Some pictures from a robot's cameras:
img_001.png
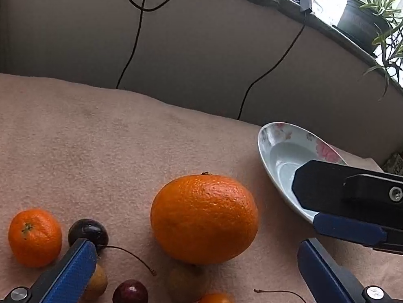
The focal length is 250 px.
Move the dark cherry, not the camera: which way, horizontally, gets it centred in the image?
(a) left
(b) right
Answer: (b)
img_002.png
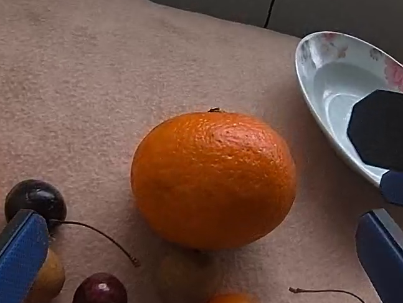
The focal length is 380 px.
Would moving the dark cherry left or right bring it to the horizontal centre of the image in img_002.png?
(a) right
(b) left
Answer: (a)
